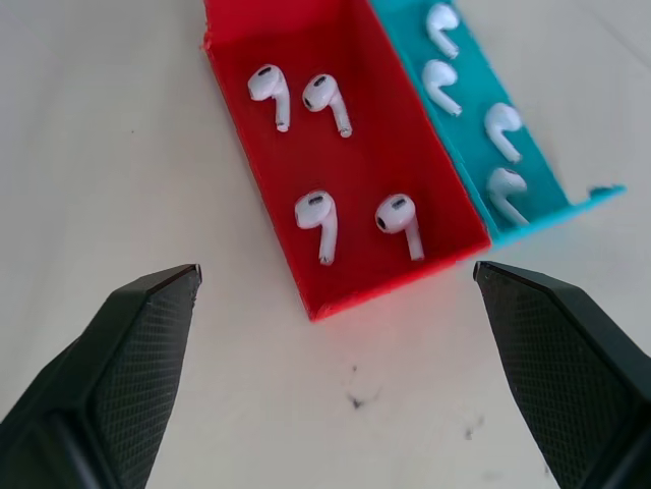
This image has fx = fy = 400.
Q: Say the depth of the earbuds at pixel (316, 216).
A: Approximately 21.4 cm
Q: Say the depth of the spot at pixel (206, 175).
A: Approximately 23.3 cm
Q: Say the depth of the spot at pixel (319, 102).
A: Approximately 24.2 cm
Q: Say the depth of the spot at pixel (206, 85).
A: Approximately 25.1 cm
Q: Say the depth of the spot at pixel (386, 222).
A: Approximately 21.8 cm
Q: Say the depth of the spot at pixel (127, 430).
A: Approximately 6.3 cm
